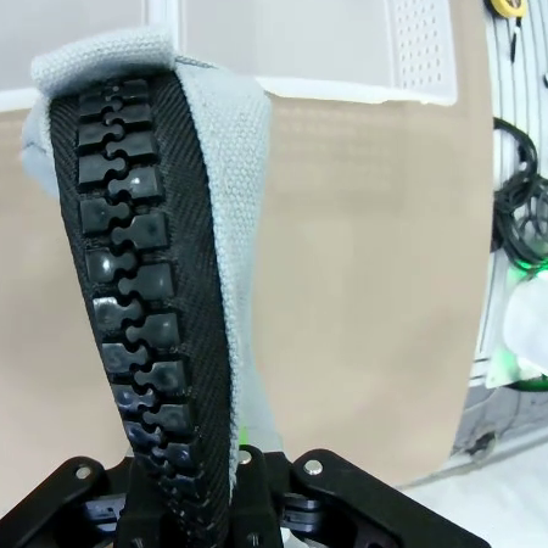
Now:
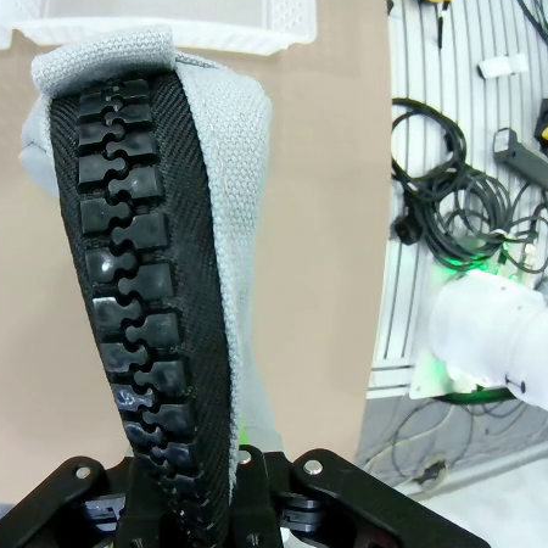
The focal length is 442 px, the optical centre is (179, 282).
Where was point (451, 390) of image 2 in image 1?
[517, 378]
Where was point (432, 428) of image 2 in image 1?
[483, 400]
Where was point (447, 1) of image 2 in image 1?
[519, 18]
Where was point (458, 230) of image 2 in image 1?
[528, 234]
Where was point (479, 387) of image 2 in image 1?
[544, 377]
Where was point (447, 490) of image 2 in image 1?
[497, 459]
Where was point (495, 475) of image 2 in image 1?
[539, 444]
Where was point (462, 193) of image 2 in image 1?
[533, 200]
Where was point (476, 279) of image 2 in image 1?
[546, 280]
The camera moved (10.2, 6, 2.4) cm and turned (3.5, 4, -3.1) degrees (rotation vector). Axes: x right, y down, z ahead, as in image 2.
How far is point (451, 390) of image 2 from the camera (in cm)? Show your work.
Same point in image 1: (517, 378)
Lens distortion: too large to triangulate
Depth ≈ 56.4 cm
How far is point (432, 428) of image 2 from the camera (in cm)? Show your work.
Same point in image 1: (483, 400)
Lens distortion: too large to triangulate
Depth ≈ 146.4 cm
